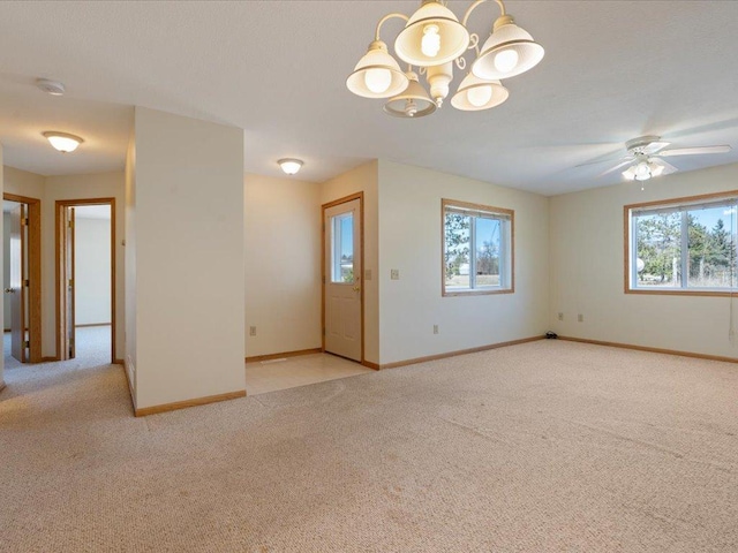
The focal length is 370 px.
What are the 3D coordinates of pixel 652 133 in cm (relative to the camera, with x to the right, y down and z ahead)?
(280, -142, 371)

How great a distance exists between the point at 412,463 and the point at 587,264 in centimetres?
533

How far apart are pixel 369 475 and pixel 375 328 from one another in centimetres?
250

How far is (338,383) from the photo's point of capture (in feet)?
13.0

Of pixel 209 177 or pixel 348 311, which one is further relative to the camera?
pixel 348 311

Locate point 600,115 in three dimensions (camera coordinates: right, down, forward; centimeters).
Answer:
(202, -140, 327)

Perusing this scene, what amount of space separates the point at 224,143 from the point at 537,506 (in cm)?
359

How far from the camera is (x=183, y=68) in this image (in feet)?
8.16

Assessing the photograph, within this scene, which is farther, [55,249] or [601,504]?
[55,249]

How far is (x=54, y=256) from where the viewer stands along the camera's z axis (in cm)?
509

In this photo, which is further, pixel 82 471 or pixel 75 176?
pixel 75 176

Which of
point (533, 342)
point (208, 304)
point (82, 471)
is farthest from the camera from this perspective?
point (533, 342)

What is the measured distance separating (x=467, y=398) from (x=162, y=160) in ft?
11.1

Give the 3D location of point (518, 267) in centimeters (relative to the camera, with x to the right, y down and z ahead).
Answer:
(246, -14, 617)

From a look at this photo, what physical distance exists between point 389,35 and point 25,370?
5.56 metres

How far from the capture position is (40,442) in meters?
2.56

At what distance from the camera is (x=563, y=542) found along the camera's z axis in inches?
62.2

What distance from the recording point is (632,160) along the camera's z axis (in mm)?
4035

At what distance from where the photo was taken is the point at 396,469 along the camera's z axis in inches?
86.0

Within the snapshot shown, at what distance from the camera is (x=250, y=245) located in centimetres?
503

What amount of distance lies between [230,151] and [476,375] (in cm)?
347

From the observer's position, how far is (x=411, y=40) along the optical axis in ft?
4.83

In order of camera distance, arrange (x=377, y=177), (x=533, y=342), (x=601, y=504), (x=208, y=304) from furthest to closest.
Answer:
1. (x=533, y=342)
2. (x=377, y=177)
3. (x=208, y=304)
4. (x=601, y=504)
